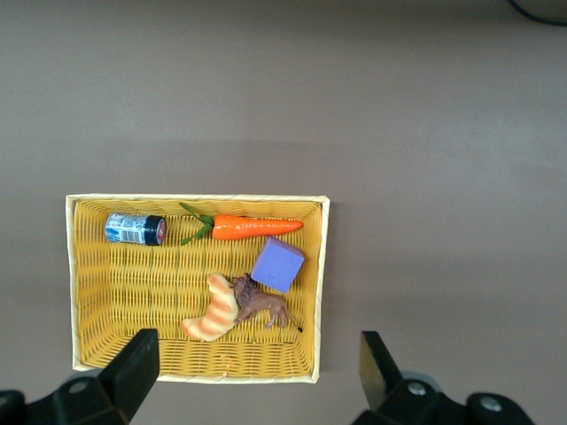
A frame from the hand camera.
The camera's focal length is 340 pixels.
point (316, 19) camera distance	21.3in
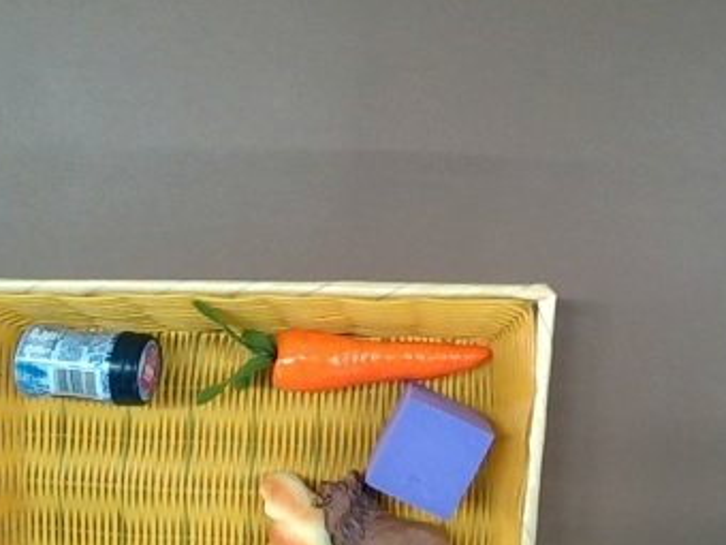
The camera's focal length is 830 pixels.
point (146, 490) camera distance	23.2in
